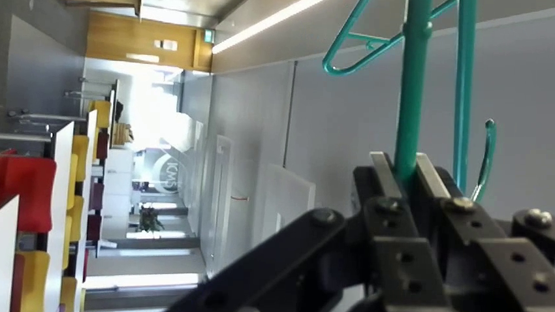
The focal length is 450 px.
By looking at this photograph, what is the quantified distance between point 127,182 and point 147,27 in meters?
2.694

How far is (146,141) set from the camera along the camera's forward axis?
26.401ft

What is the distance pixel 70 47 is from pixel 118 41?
91.7 cm

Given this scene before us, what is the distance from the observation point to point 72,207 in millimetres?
4287

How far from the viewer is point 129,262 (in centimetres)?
810.1

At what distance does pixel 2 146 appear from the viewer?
11.223 feet

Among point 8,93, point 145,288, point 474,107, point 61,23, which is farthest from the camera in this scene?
point 145,288

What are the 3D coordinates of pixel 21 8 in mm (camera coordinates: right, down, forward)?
(-2497, -1452, 4499)

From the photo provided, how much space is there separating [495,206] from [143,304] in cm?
651.1

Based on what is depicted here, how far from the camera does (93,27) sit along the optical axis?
758.5cm

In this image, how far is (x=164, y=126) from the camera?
8060 mm

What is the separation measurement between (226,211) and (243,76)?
2.021m

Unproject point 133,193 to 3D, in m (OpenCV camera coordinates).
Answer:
(-2.509, 0.647, 8.123)

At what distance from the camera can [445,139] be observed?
244.4cm

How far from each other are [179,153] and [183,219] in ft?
3.968

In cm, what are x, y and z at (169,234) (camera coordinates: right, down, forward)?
(-192.5, 140.5, 832.6)

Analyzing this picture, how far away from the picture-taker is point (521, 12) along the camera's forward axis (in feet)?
6.356

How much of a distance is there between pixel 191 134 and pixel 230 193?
194.9 centimetres

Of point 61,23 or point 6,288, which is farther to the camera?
point 61,23

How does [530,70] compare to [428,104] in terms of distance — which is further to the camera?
[428,104]

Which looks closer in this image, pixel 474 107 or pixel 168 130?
pixel 474 107

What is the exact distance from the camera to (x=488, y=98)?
2150 millimetres

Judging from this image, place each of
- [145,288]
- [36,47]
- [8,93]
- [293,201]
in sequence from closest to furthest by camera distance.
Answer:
[293,201] → [8,93] → [36,47] → [145,288]
